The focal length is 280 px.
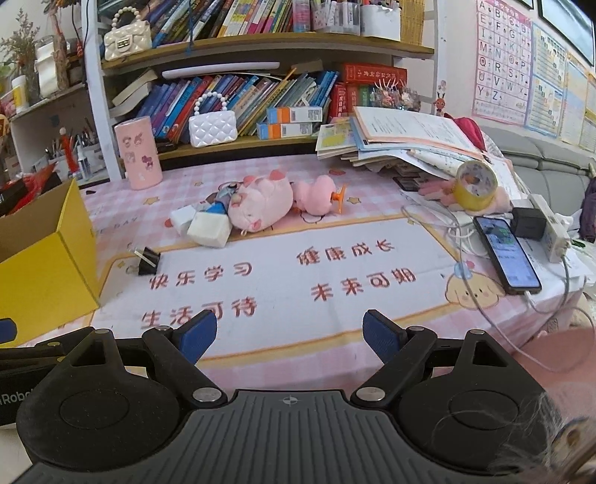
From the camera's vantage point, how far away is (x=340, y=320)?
278 mm

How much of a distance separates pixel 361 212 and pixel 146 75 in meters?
0.648

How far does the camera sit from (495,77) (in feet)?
2.834

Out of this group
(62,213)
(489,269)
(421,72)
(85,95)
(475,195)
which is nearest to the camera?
(62,213)

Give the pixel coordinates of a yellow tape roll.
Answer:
(475, 186)

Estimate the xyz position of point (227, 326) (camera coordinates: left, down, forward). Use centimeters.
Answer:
(6.4, 8.1, 27.4)

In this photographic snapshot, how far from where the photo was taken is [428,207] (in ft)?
1.524

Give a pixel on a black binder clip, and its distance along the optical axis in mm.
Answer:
[148,261], 337 mm

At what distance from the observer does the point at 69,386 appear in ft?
0.154

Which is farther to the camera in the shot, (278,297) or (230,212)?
(230,212)

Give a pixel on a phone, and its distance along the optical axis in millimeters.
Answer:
[507, 253], 322 millimeters

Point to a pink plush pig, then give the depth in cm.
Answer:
(261,203), 37.7 cm

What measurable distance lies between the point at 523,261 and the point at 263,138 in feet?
2.119

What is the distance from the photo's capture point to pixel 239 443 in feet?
0.137

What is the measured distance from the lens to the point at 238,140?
0.696m

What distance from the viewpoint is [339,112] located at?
727 millimetres

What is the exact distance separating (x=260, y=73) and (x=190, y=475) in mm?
792

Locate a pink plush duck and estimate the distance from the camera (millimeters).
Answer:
[319, 196], 415 millimeters

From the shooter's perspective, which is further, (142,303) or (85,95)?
(85,95)

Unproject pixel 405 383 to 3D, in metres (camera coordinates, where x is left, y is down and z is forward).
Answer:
(-0.030, 0.035, 0.061)

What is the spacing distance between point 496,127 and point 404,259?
1250 millimetres

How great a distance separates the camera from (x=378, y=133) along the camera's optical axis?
0.516 meters
